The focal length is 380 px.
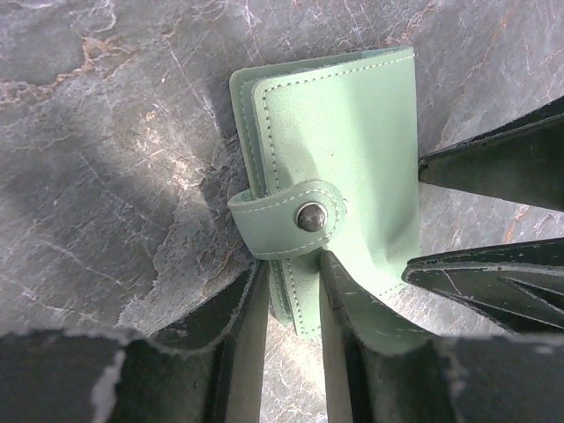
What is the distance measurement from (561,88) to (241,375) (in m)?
0.303

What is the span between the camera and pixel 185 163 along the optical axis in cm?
12.8

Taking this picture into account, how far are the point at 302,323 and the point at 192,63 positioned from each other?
0.344 ft

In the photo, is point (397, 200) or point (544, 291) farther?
point (397, 200)

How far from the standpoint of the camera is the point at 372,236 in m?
0.157

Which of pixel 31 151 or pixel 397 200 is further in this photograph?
pixel 397 200

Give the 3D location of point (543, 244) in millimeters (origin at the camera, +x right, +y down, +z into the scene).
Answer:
(87, 11, 122)

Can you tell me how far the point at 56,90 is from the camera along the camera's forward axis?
10.5 cm

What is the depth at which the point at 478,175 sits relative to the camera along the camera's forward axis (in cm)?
17.7

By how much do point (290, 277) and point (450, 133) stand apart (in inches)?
4.94

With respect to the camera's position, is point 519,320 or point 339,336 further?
point 519,320

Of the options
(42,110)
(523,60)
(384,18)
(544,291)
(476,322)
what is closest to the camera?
(42,110)

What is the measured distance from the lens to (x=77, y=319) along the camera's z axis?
0.121 m

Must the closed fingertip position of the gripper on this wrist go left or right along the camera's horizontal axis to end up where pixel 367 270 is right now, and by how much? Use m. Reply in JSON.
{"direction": "right", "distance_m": 0.032}

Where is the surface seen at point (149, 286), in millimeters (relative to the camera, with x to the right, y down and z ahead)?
(-45, 26, 131)

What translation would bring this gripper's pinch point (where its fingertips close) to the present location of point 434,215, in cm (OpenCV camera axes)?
(8.1, -1.7, 6.0)

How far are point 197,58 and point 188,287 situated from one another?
0.257 ft

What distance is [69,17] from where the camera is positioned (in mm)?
103

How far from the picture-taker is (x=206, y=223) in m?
0.137

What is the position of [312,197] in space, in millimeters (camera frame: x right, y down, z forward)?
(9, -4, 113)

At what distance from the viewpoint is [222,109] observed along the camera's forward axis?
5.17 inches

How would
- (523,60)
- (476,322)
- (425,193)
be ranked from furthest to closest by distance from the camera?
1. (476,322)
2. (523,60)
3. (425,193)

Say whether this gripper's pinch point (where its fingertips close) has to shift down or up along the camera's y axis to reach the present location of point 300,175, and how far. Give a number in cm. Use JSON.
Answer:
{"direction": "up", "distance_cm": 3.1}

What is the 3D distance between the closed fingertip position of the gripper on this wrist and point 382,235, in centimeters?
4.1

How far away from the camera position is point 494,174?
17.5 cm

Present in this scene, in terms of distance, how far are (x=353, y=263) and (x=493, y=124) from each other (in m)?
0.138

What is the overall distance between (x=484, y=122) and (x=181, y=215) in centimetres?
18.3
